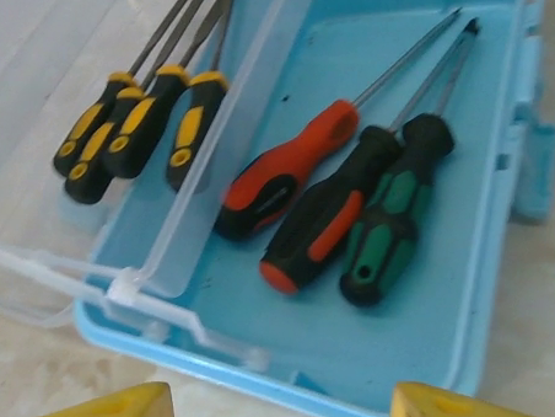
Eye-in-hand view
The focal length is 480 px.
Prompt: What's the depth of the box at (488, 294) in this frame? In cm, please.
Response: 13.9 centimetres

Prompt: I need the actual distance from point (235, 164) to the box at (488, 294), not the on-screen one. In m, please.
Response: 0.104 metres

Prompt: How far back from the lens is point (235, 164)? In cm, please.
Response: 19.3 centimetres

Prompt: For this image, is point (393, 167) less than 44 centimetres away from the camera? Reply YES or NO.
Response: YES

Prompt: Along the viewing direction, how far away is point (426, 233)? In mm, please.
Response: 230 millimetres

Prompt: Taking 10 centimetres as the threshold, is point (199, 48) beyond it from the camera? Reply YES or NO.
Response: YES

